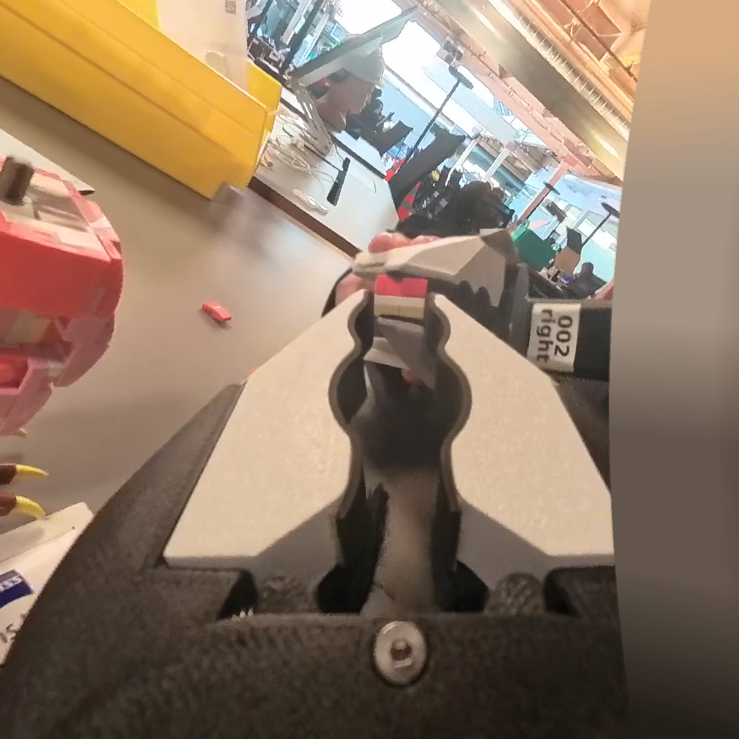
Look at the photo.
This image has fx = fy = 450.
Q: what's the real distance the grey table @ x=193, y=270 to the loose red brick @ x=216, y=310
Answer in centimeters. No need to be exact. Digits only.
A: 5
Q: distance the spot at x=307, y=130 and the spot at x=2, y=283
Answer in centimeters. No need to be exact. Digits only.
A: 138
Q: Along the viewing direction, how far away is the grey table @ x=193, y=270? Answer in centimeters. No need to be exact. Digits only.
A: 31
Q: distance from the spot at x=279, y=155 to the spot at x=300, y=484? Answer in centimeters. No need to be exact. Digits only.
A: 80
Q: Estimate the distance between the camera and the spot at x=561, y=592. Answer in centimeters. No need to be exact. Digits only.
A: 6
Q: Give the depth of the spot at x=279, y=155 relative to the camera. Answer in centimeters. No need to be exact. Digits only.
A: 76
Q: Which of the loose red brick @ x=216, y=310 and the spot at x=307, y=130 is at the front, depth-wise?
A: loose red brick @ x=216, y=310
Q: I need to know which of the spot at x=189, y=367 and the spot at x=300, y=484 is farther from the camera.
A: spot at x=189, y=367
